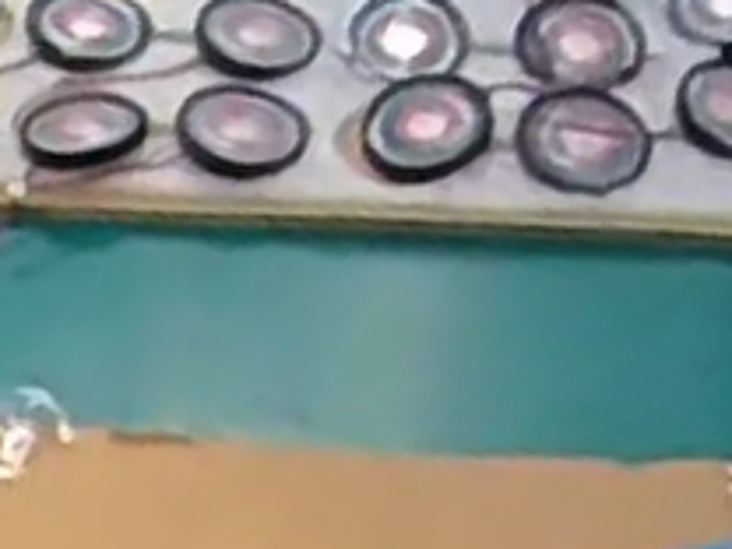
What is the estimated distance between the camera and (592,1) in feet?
2.21

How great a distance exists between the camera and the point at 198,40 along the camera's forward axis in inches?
26.00

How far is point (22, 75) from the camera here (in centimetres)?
64.7

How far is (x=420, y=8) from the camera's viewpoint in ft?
2.21

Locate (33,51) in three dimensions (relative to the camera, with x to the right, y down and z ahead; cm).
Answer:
(-9.7, -6.6, 65.4)

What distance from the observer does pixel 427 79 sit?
652 millimetres

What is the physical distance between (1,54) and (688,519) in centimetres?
24.4

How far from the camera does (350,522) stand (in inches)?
21.45

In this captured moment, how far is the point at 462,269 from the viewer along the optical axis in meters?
0.63

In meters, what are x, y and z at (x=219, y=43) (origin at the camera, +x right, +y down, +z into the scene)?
(-0.043, -0.068, 0.660)

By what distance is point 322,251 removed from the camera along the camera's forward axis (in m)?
0.62

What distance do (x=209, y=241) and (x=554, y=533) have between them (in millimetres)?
137

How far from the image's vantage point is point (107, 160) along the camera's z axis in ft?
2.05

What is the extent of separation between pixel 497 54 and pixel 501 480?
0.15m

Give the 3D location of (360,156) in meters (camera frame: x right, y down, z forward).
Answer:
(-0.002, -0.032, 0.620)

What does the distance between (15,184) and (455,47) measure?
0.14 m
